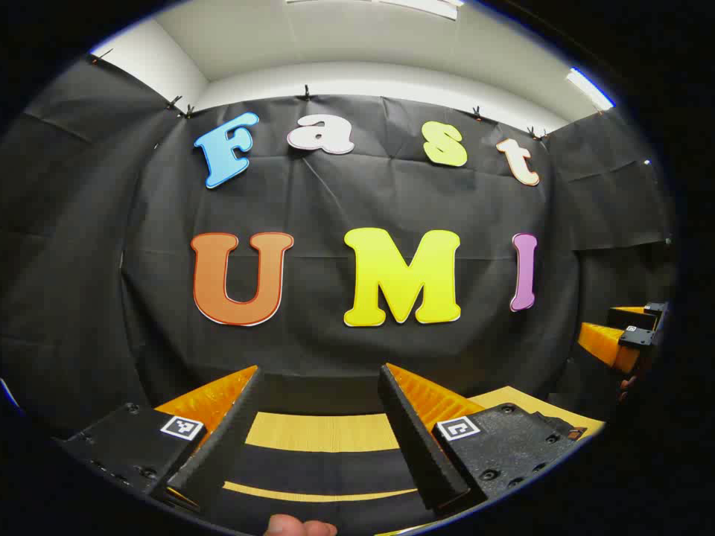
Between the light wooden table at column 322, row 432 and the point at column 424, row 318, what's closest to the camera? Answer in a sentence. Answer 'N/A' if you can't see it.
The light wooden table at column 322, row 432 is closer to the camera.

Do you see a black cloth wall anywhere?
yes

What depth does the camera see the point at column 296, row 93 at? Tell me briefly.
78.8 cm from the camera.

